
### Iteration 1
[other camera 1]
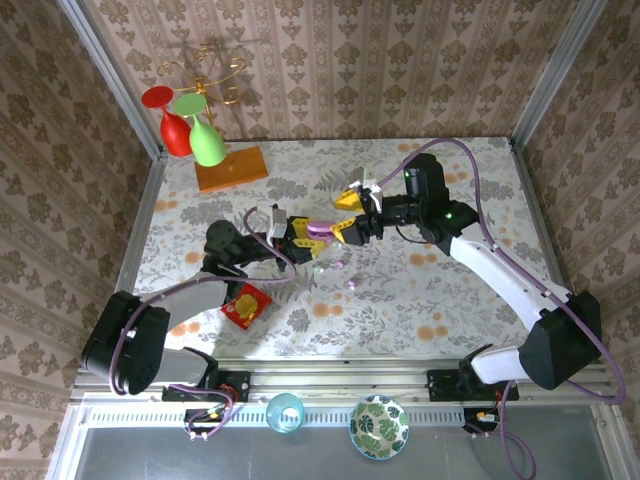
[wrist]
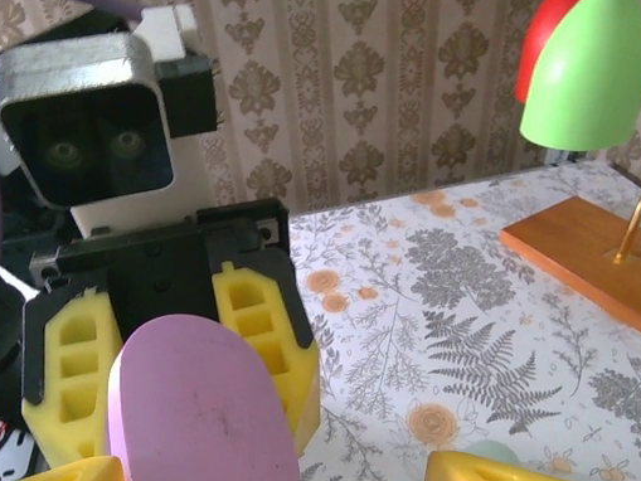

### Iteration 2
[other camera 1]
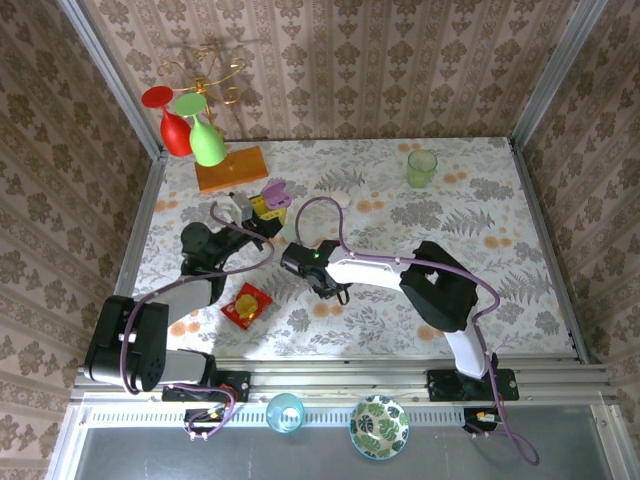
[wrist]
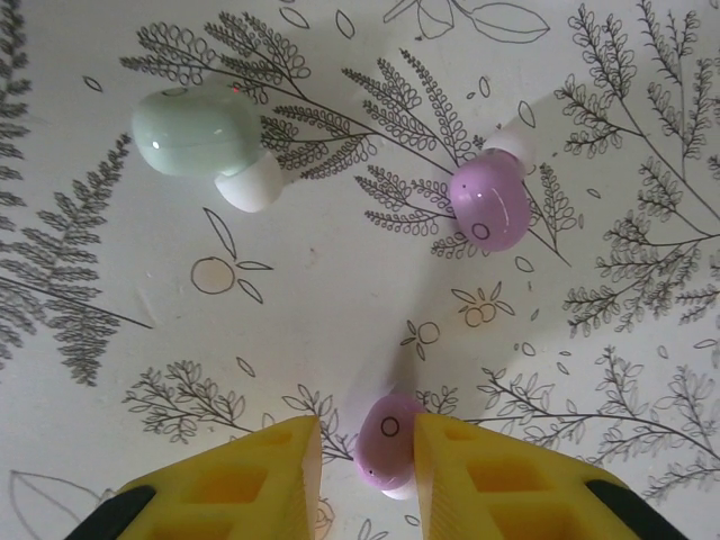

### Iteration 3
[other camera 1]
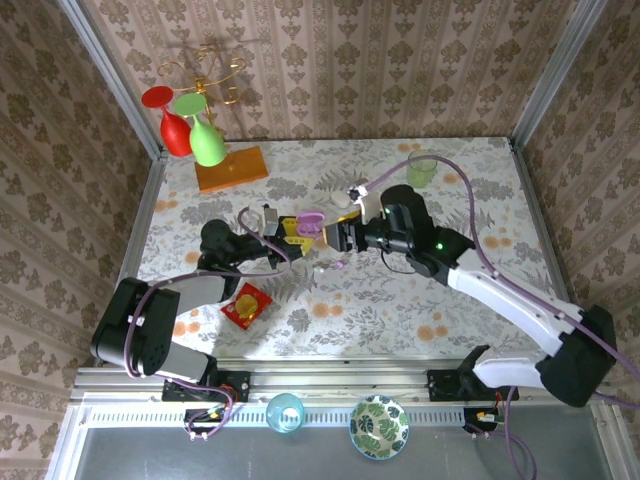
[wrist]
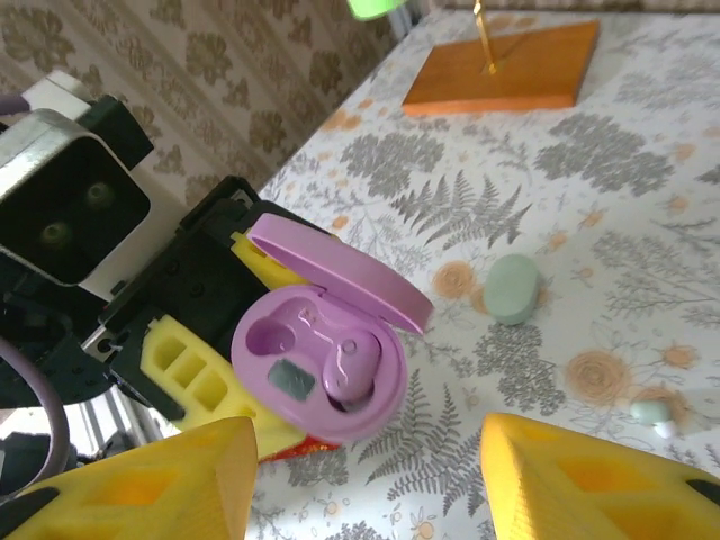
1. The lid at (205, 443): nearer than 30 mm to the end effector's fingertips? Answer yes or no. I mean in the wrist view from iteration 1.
yes
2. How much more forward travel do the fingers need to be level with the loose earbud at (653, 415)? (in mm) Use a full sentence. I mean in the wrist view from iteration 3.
The forward offset of the loose earbud at (653, 415) from the gripper's fingertips along the tool axis is 143 mm.
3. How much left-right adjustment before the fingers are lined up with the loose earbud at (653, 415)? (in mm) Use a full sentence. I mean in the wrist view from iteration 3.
Measured left/right from the fingertips, the loose earbud at (653, 415) sits 186 mm right.
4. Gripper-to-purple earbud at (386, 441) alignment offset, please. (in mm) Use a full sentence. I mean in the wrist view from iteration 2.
Pointing the fingers straight at the purple earbud at (386, 441) calls for a shift of 4 mm right and 4 mm down.
